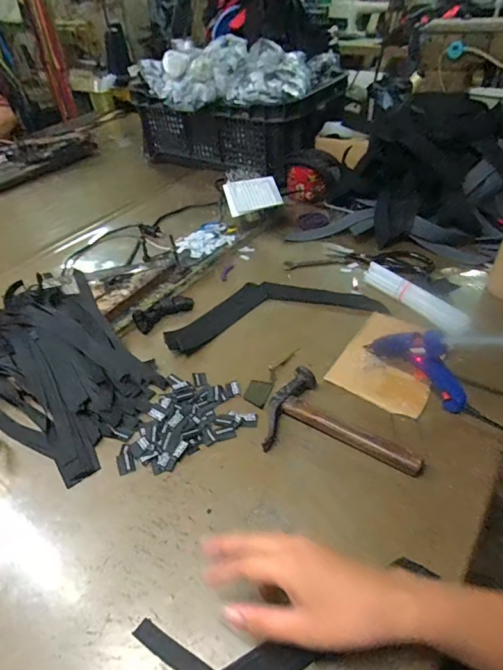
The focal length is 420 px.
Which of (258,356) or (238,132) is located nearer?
(258,356)

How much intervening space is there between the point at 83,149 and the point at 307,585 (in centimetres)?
133.8

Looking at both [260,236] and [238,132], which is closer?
[260,236]

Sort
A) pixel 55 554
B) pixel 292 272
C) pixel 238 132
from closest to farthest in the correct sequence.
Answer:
pixel 55 554 → pixel 292 272 → pixel 238 132

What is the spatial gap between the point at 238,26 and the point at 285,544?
4.664ft

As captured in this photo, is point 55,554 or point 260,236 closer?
point 55,554

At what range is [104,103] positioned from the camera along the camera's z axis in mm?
1743

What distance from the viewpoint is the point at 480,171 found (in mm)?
804

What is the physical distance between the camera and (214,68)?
96.7 cm

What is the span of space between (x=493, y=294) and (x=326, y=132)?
0.616 m

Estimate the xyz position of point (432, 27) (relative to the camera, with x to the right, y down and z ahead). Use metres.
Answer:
(0.552, -0.935, 1.268)

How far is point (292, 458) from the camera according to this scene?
498 mm

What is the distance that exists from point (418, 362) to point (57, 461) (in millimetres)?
459

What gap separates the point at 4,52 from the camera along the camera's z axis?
1.757m

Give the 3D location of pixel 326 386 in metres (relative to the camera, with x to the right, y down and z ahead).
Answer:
(0.104, 0.071, 0.577)

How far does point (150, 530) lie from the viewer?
0.440 metres

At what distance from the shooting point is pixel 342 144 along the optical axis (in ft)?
3.415

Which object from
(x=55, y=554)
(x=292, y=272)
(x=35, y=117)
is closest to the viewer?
(x=55, y=554)

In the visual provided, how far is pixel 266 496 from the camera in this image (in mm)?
463

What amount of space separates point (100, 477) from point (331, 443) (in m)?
0.276

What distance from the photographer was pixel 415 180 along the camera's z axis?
2.741 feet

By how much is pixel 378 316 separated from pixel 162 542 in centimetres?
45.2

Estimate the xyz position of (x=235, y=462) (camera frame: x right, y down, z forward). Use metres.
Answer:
(-0.019, 0.151, 0.492)
